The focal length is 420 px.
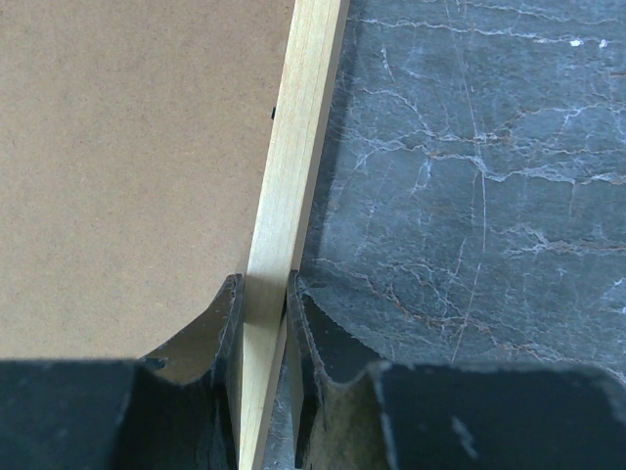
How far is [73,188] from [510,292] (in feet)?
0.552

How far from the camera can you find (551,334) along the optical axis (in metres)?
0.141

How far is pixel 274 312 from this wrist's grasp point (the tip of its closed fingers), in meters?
0.010

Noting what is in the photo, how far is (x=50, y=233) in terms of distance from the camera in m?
0.169

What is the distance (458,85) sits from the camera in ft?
0.472

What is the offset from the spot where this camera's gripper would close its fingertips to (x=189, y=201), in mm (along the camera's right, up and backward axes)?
(-31, 30, -8)

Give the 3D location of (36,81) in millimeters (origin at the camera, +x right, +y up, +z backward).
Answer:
(-117, 65, -168)

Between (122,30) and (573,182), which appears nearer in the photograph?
(573,182)

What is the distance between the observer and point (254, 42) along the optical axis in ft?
0.496

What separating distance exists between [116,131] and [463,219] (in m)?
0.133

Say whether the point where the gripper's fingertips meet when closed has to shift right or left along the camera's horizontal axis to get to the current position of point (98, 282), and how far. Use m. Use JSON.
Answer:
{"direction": "left", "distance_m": 0.072}

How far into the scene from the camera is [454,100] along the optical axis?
144 millimetres

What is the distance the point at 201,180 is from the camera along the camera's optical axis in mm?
156

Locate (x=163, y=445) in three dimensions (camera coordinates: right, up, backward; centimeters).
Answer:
(-1.6, -2.2, -4.3)

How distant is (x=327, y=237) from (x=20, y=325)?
14.2cm

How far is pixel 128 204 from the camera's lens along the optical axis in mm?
162

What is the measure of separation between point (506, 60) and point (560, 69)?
0.016 metres

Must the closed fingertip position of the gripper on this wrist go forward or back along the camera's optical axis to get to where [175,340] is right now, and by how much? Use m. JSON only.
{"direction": "back", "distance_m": 0.063}

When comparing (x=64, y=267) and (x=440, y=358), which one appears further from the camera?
(x=64, y=267)

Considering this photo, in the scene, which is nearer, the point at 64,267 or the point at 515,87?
the point at 515,87

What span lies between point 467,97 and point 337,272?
0.072 metres

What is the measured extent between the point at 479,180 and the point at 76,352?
6.68 inches

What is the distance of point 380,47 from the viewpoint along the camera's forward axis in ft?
0.485

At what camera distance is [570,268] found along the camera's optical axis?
140 millimetres

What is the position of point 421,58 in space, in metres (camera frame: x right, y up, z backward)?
(0.036, 0.059, -0.146)
